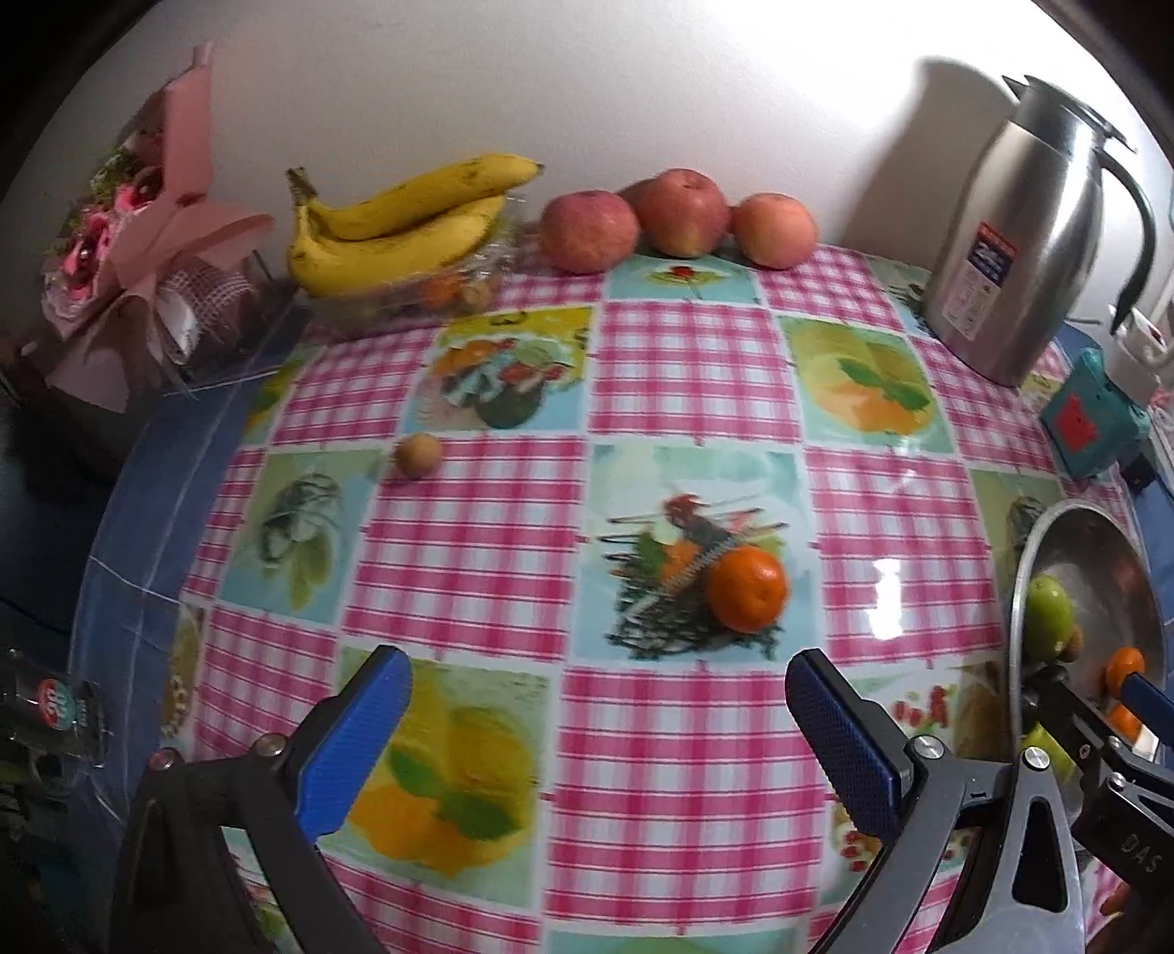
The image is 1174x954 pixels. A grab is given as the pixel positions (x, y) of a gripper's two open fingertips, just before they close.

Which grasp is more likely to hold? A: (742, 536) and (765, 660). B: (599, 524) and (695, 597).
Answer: A

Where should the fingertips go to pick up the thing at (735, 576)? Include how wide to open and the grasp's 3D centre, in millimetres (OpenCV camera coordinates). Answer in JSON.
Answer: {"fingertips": [[694, 559], [790, 636]], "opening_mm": 58, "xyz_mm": [68, 37, 195]}

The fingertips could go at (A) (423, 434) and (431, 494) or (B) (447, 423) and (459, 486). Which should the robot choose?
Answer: A

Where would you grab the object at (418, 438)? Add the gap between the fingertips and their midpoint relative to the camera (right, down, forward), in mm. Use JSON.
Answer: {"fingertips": [[415, 509], [424, 425]], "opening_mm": 59, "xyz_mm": [-102, -30, 247]}

